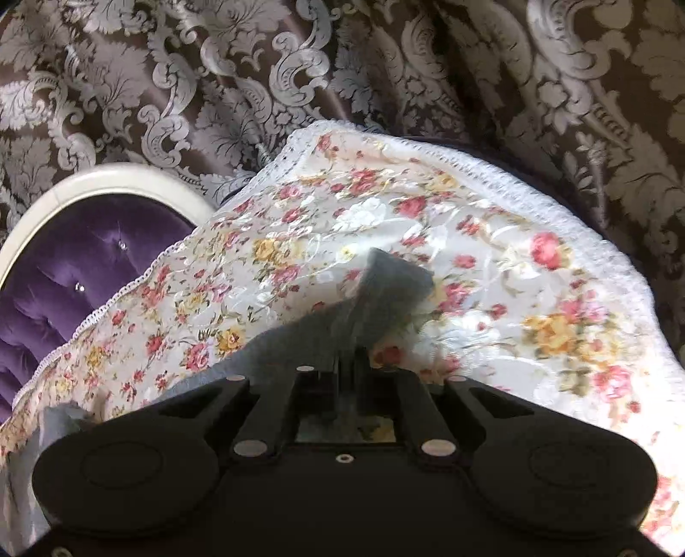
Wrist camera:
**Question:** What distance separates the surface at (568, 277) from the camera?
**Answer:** 5.5 in

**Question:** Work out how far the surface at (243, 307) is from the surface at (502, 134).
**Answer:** 10.5 in

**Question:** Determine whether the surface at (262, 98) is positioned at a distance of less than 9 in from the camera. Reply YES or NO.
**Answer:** NO

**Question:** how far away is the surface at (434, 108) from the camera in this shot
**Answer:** 11.8 in

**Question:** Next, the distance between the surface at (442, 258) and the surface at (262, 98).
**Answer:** 12.9 in

